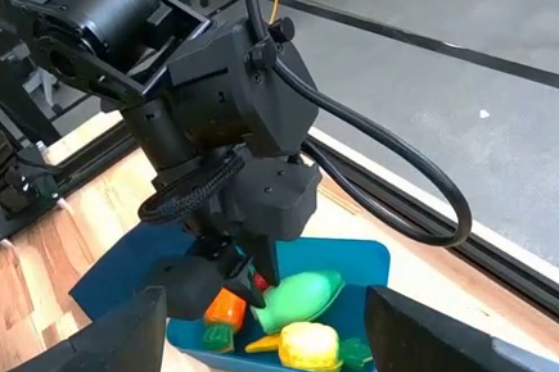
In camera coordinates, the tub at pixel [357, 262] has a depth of 388 mm.
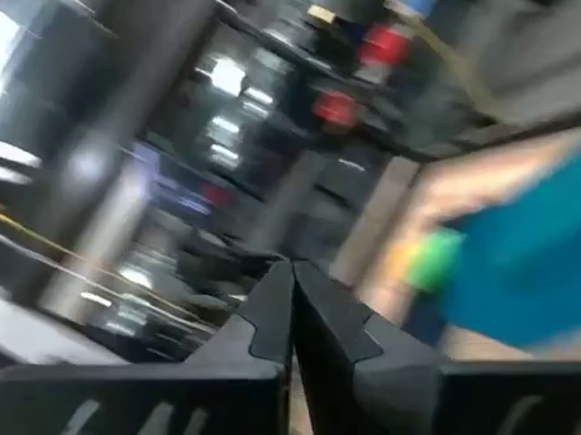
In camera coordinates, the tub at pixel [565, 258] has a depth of 375 mm.
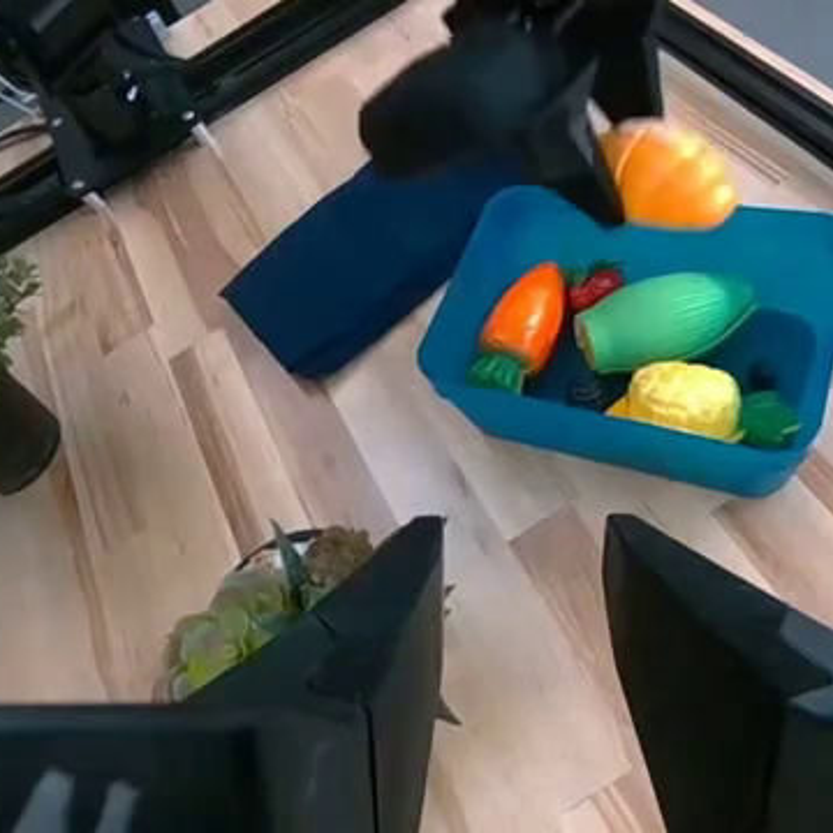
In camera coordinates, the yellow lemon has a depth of 341 mm.
